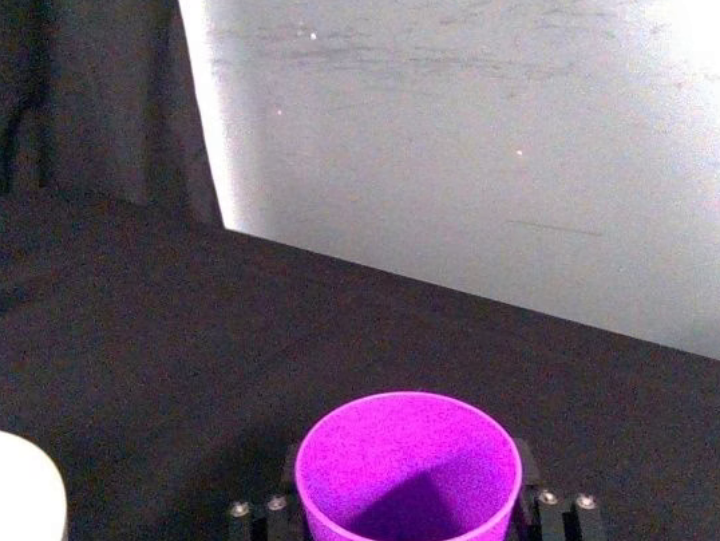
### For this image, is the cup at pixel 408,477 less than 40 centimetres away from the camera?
yes

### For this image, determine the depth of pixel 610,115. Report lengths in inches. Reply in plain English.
Along the camera's viewing axis, pixel 610,115 is 22.4 inches out.

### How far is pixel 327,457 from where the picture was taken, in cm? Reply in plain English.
Along the camera's viewing axis, pixel 327,457 is 15.3 centimetres out.

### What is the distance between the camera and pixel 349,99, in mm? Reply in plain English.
Looking through the camera, pixel 349,99 is about 764 millimetres away.

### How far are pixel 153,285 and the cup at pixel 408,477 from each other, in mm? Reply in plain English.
Straight-line distance, pixel 153,285 to the cup at pixel 408,477: 357 millimetres.

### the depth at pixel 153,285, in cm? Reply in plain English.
From the viewpoint of this photo, pixel 153,285 is 45.8 centimetres away.

